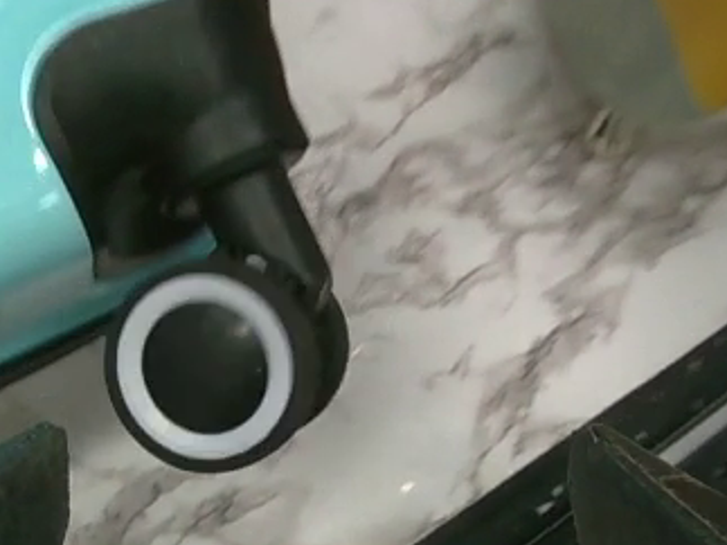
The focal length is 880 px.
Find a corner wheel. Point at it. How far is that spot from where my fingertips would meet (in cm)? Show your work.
Where the fingertips would meet: at (319, 448), depth ≈ 14.9 cm
Corner wheel: at (223, 365), depth ≈ 21.9 cm
Forward = object depth - fingertip depth = 21.9 - 14.9 = 7.0 cm
Right of the fingertips ≈ -2.7 cm
Down from the fingertips ≈ -1.2 cm
Straight-line distance = √(forward² + right² + down²) = √(7.0² + (-2.7)² + (-1.2)²) = 7.6 cm
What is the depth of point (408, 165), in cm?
46.5
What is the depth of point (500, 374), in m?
0.454
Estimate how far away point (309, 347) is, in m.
0.218
